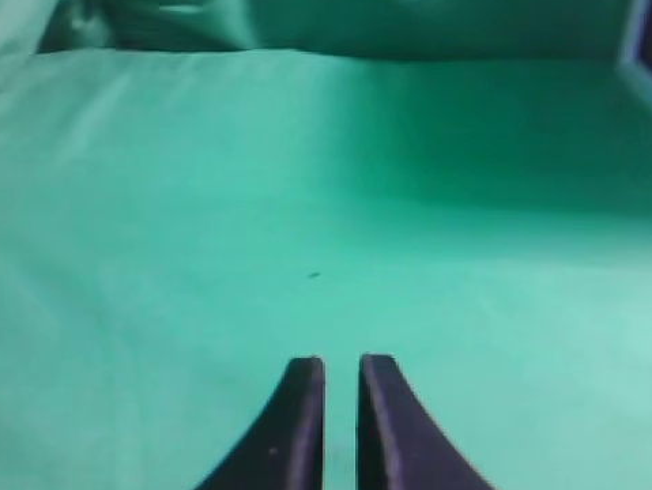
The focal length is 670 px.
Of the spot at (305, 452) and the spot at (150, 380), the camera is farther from the spot at (150, 380).
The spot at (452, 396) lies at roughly thirty-two centimetres from the camera.
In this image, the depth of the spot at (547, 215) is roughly forty-six centimetres.
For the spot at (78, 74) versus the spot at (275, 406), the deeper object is the spot at (78, 74).
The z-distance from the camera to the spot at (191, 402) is thirty-two centimetres.
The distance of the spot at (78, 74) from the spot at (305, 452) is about sixty-seven centimetres.
